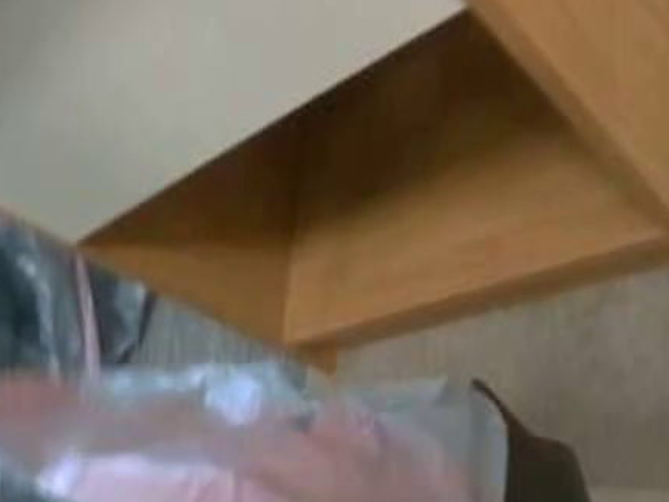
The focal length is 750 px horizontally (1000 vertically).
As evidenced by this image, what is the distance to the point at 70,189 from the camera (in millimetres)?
533

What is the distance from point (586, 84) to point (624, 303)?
216 millimetres

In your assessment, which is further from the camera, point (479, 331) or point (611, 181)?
point (479, 331)

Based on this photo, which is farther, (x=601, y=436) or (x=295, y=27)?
(x=601, y=436)

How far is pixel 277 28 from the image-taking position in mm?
377

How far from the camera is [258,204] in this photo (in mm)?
720

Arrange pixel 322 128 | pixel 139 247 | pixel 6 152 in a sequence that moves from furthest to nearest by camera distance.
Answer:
pixel 322 128 → pixel 139 247 → pixel 6 152

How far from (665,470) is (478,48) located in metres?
0.299

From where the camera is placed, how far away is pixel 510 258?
0.558 m

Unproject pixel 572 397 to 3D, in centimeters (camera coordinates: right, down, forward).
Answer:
(18.4, 8.4, 56.3)

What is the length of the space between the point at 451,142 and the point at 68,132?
29.9 centimetres

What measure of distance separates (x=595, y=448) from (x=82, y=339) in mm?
697

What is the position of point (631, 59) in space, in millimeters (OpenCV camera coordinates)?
(171, -83, 428)

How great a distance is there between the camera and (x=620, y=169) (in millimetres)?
415

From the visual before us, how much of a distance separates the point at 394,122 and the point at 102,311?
0.523 m

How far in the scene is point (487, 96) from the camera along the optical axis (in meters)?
0.614

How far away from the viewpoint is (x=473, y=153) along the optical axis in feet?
2.001

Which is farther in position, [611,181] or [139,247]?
[139,247]

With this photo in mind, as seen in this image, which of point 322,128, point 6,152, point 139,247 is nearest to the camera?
point 6,152

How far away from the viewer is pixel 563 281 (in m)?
0.566

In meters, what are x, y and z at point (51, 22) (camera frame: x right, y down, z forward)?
(-0.134, -0.081, 0.389)

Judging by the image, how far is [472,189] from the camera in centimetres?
60.1

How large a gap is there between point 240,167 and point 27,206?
0.662ft
